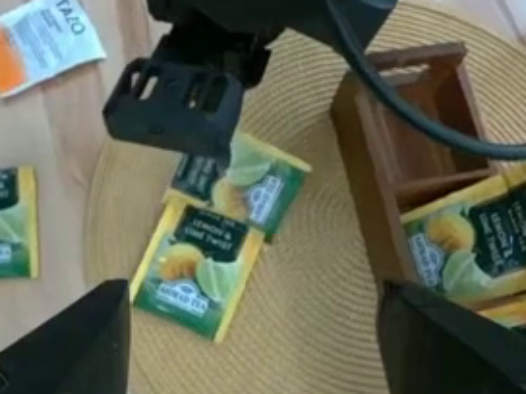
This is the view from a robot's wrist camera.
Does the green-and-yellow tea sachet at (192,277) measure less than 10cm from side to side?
yep
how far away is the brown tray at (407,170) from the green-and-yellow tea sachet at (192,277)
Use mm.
155mm
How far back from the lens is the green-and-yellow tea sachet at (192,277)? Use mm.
395mm
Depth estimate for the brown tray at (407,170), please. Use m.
0.409m
